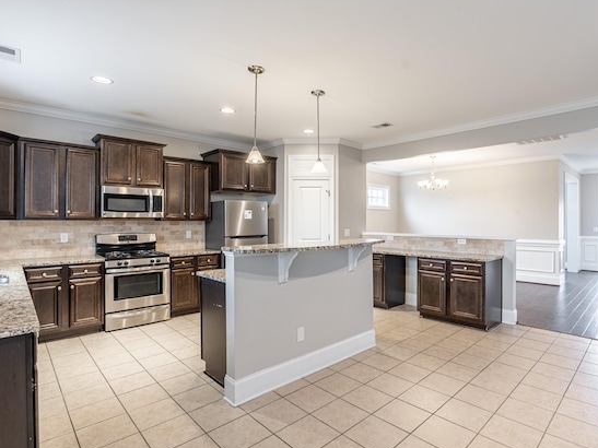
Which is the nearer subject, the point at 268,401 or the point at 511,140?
the point at 268,401

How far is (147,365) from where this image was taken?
3.45 m

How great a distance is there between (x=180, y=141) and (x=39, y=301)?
9.40ft

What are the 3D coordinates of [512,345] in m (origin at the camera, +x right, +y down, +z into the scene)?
(2.40, 1.37, 3.79)

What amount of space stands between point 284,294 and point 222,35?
2.13 metres

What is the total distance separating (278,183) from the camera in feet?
19.6

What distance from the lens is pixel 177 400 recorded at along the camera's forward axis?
9.15 feet

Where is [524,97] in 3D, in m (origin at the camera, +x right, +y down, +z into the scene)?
(2.49, -1.39, 3.70)

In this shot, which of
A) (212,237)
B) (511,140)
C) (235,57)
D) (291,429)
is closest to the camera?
(291,429)

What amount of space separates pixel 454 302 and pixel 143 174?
4.54 m

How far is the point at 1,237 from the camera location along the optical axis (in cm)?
424

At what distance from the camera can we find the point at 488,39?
8.41 feet

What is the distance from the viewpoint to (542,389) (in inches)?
110

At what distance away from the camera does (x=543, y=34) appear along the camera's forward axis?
2462mm

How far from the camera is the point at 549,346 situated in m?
3.73

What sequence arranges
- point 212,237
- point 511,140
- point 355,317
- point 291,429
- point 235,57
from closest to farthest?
point 291,429 → point 235,57 → point 355,317 → point 511,140 → point 212,237

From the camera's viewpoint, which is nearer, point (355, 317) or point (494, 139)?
point (355, 317)

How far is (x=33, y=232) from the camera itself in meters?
4.44

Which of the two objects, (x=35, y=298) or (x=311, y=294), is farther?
(x=35, y=298)

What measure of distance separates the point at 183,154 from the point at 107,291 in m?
2.33

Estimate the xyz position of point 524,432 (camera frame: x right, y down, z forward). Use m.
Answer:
(1.51, 1.39, 2.25)

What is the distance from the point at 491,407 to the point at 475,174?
713 centimetres

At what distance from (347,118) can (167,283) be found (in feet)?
11.0
